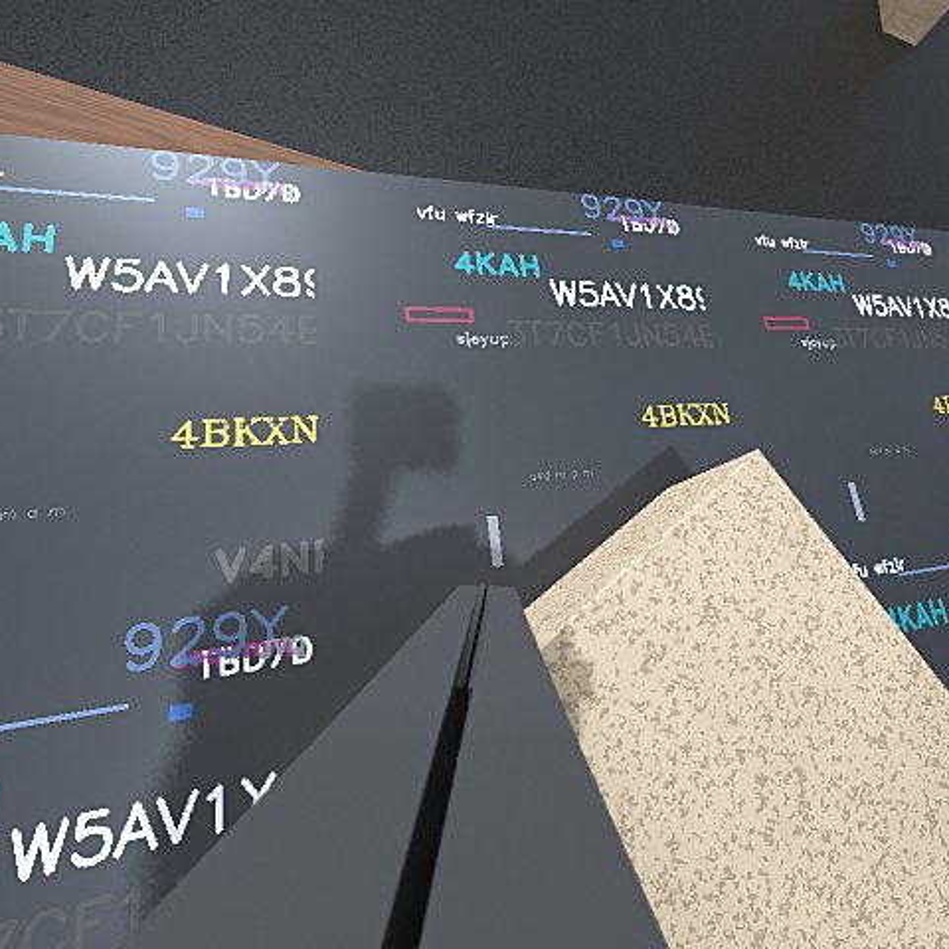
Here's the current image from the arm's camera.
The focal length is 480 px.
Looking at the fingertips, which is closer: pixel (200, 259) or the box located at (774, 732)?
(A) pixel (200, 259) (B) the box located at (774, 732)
(B) the box located at (774, 732)
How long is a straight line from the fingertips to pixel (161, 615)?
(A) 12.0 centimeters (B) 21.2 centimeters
(A) 12.0 centimeters
